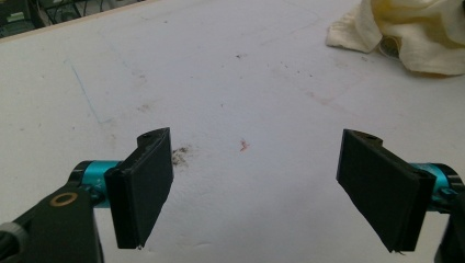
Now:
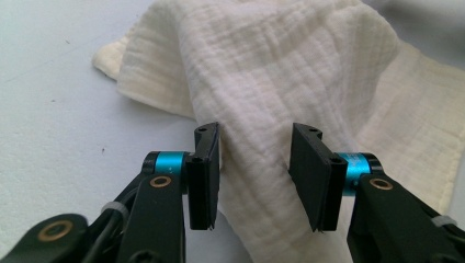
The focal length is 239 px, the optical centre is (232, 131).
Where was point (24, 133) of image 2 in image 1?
[175, 92]
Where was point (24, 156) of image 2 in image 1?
[176, 103]
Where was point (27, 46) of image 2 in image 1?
[175, 48]
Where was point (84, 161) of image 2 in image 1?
[210, 110]
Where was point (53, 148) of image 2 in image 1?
[191, 101]
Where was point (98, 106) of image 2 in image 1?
[217, 83]
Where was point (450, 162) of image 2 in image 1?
out of view
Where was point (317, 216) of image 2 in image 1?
on the gripper
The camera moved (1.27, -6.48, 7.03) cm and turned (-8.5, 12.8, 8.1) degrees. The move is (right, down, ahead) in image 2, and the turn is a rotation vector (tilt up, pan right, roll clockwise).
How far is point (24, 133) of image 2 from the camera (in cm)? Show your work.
Same point in image 1: (175, 92)
Lens distortion: small
With the camera's turn undone = (175, 92) rotated by (8.5, -12.8, -8.1) degrees = (103, 63)
Parallax in x = 103 - 24 = 79 px
Pixels from centre = 103 - 232 = -129 px
Depth = (focal length * move right - pixels from centre * move ahead) / parallax = (239 * 1.27 - (-129) * 7.03) / 79 = (303.53 - (-906.87)) / 79 = 1210.4 / 79 = 15.3 cm
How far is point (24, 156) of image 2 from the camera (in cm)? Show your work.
Same point in image 1: (176, 103)
Lens distortion: small
With the camera's turn undone = (176, 103) rotated by (8.5, -12.8, -8.1) degrees = (106, 75)
Parallax in x = 106 - 24 = 82 px
Pixels from centre = 106 - 232 = -126 px
Depth = (focal length * move right - pixels from centre * move ahead) / parallax = (239 * 1.27 - (-126) * 7.03) / 82 = (303.53 - (-885.78)) / 82 = 1189.31 / 82 = 14.5 cm
